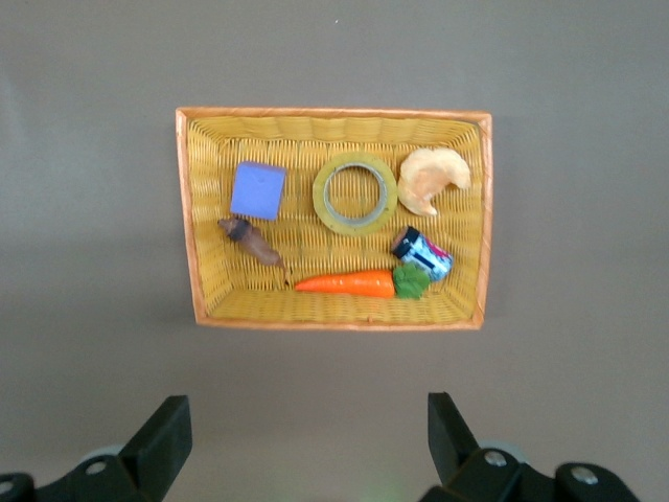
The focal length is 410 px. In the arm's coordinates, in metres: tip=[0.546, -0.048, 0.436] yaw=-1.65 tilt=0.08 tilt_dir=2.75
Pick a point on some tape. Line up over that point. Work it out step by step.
Tape: pixel (340, 224)
Spot straight below the gripper: (333, 237)
Error right in the image ≈ 0.009 m
Error up in the image ≈ 0.024 m
Image right, in the arm's axes = (cos(yaw), sin(yaw)) = (cos(-1.65), sin(-1.65)) = (-0.079, -0.997)
Image up, in the arm's axes = (-sin(yaw), cos(yaw)) = (0.997, -0.079)
Move = error right * image right + error up * image up = 0.009 * (-0.079, -0.997) + 0.024 * (0.997, -0.079) = (0.023, -0.011) m
Target = tip + move = (0.546, -0.048) + (0.023, -0.011) = (0.569, -0.059) m
Distance to move = sqrt(0.023^2 + (-0.011)^2) = 0.025 m
Lined up to begin with (within 0.02 m)? 0.025 >= 0.02, so no
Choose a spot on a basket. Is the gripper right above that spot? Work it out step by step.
Basket: pixel (243, 293)
Spot straight below the gripper: (333, 237)
Error right in the image ≈ -0.132 m
Error up in the image ≈ -0.080 m
Image right, in the arm's axes = (cos(yaw), sin(yaw)) = (cos(-1.65), sin(-1.65)) = (-0.079, -0.997)
Image up, in the arm's axes = (-sin(yaw), cos(yaw)) = (0.997, -0.079)
Move = error right * image right + error up * image up = -0.132 * (-0.079, -0.997) + (-0.080) * (0.997, -0.079) = (-0.069, 0.138) m
Target = tip + move = (0.546, -0.048) + (-0.069, 0.138) = (0.477, 0.090) m
Distance to move = sqrt((-0.069)^2 + 0.138^2) = 0.154 m
Lined up (within 0.02 m)? 0.154 >= 0.02, so no
